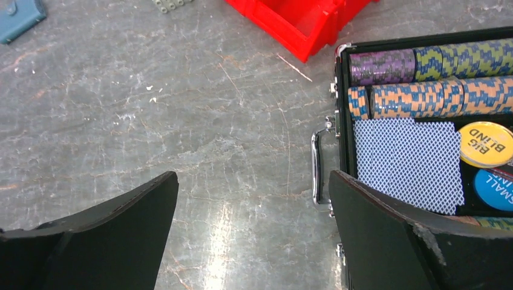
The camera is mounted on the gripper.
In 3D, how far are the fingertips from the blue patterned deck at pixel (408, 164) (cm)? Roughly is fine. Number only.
21

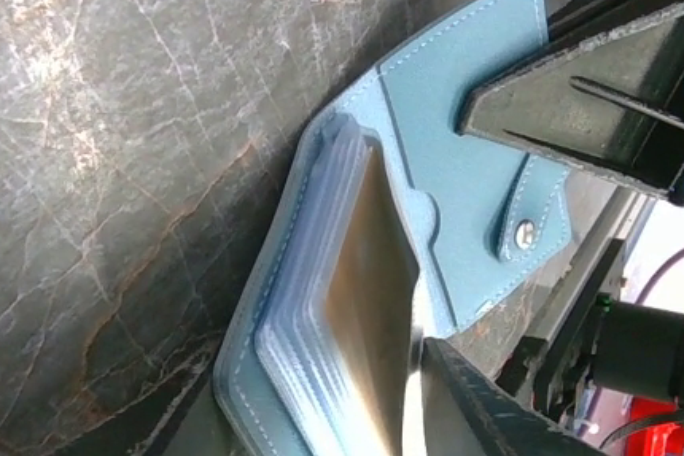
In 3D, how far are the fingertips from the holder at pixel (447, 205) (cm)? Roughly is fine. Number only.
8

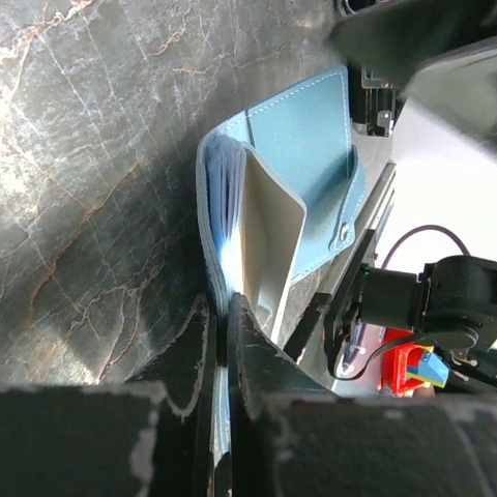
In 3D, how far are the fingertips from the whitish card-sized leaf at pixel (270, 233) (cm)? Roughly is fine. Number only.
4

